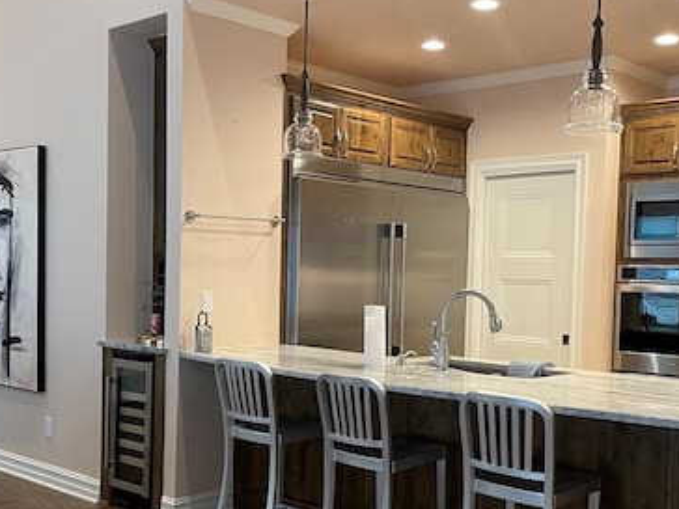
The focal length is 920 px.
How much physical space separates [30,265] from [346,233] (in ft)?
6.16

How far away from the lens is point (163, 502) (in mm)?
4668

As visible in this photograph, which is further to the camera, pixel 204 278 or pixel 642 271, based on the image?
pixel 642 271

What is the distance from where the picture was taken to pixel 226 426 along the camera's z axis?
421cm

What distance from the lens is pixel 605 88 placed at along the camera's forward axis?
3.42 meters

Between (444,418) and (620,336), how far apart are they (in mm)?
2345

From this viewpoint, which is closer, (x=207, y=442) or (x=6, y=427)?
(x=207, y=442)

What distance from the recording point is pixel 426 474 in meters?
3.95

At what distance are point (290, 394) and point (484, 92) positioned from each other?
2.89 metres

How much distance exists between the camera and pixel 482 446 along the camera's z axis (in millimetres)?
3195

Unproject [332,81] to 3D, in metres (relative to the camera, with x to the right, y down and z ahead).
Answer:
(-0.05, -1.18, 6.42)

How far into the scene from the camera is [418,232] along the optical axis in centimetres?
608

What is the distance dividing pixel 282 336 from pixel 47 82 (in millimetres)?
1992

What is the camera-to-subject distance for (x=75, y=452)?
17.1 feet

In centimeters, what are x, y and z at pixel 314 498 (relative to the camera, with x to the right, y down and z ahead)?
(-12, 119, 443)

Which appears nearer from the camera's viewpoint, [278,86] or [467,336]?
[278,86]

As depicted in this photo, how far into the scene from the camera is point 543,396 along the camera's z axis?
10.7 feet

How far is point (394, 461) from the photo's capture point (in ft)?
11.7

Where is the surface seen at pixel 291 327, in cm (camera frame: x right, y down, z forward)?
(-27, 42, 529)

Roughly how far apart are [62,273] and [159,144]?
0.93 meters

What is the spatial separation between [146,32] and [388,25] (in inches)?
51.2
